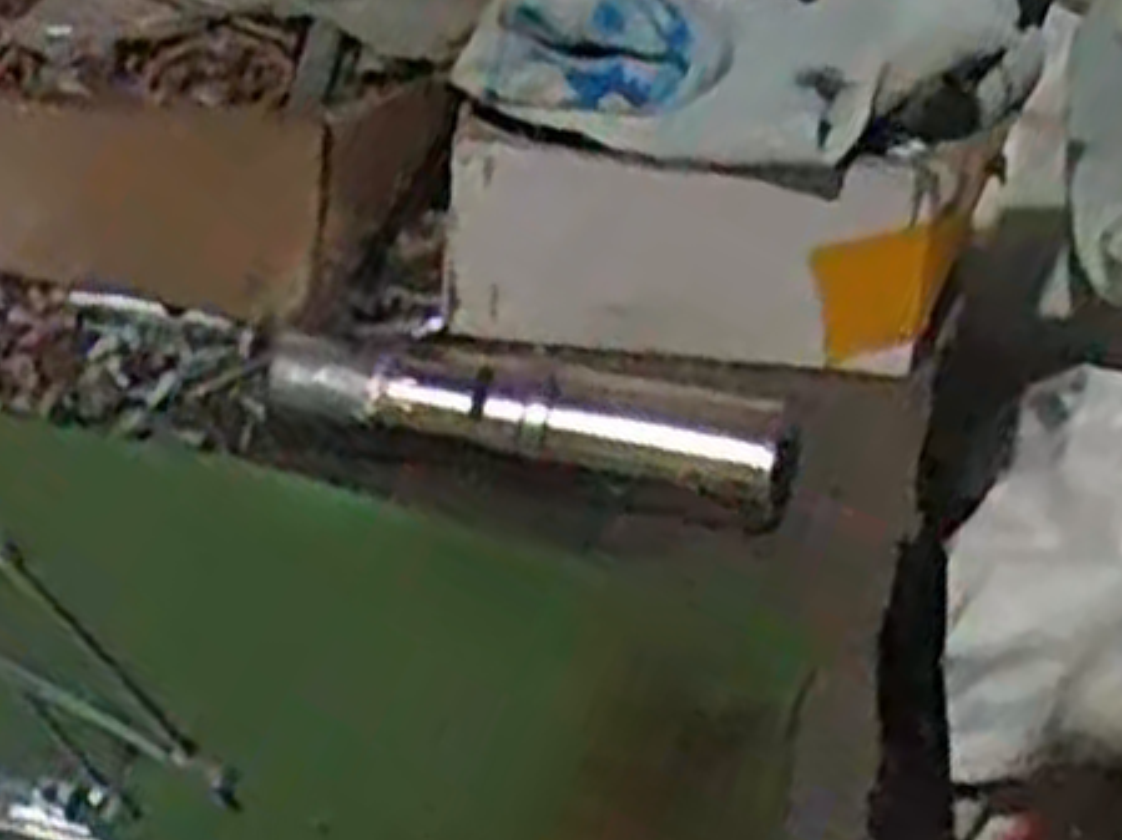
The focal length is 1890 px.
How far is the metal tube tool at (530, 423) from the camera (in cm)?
44.4
